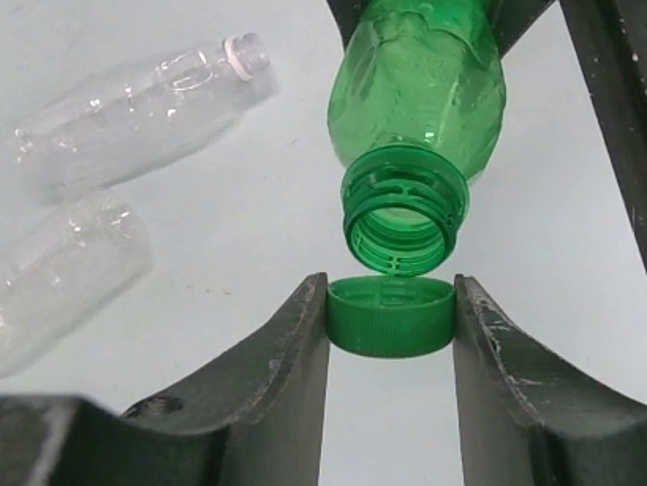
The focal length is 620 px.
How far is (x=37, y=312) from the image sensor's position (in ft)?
1.690

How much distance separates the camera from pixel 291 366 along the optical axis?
0.310 ft

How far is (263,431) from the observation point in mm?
78

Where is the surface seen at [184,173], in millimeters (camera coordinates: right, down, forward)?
(-105, -54, 490)

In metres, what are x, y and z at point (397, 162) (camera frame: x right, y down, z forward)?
(0.019, -0.020, 0.153)

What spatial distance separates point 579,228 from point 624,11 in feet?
0.485

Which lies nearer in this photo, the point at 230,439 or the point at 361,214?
the point at 230,439

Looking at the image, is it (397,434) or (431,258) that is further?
(397,434)

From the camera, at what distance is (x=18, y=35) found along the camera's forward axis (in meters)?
0.567

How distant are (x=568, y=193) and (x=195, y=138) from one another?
28.1 centimetres

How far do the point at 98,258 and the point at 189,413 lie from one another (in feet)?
1.509

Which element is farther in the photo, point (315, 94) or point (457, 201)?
point (315, 94)

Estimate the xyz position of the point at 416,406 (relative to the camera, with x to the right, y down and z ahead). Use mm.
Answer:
(62, 107, 407)

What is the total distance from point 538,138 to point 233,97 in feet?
0.760

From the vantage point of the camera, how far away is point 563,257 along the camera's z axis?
1.255 feet

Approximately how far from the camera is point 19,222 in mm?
541

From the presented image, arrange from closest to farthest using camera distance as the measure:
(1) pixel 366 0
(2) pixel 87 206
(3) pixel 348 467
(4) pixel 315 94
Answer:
1. (1) pixel 366 0
2. (3) pixel 348 467
3. (4) pixel 315 94
4. (2) pixel 87 206

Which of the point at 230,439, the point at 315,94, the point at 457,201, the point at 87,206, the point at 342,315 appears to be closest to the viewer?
the point at 230,439

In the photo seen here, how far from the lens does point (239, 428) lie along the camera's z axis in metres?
0.068

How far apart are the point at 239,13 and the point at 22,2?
217 millimetres

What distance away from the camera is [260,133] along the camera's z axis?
1.543 ft

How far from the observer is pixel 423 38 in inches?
6.58

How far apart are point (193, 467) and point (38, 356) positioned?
51.5 centimetres
